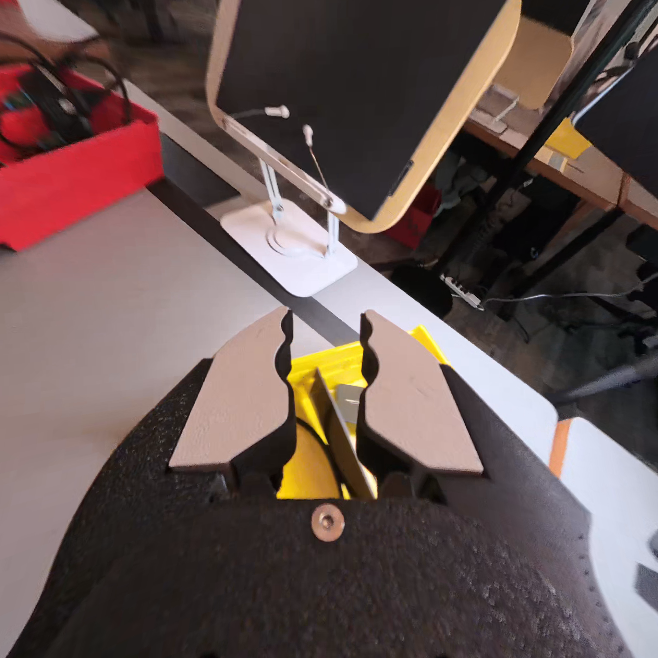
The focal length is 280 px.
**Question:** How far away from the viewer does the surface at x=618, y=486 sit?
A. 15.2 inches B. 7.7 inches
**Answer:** A

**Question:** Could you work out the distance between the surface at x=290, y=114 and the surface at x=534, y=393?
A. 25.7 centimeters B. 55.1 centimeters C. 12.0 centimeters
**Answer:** B

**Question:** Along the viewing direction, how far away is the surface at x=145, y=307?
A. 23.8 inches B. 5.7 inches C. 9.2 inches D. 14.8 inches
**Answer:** D

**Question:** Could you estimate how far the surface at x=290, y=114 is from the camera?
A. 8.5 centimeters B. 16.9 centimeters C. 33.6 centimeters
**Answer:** C

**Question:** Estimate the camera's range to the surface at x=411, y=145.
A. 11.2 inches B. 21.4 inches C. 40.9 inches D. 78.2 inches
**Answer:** A

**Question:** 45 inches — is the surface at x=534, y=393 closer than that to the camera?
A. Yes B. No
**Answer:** A

